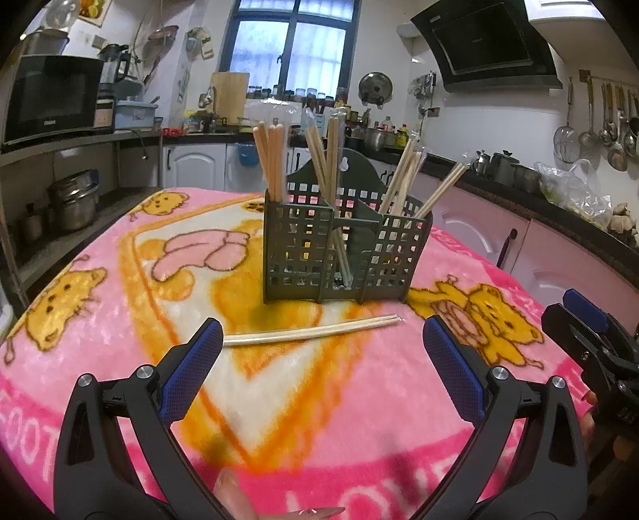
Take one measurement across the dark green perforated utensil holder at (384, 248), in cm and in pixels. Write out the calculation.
True span ≈ 17.7 cm
Edge pixels: (347, 299), (348, 149)
Span in pixels = √((348 − 347)² + (299 − 149)²) = 150 px
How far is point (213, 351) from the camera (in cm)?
9.6
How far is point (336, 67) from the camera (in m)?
1.74
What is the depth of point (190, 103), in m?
1.54
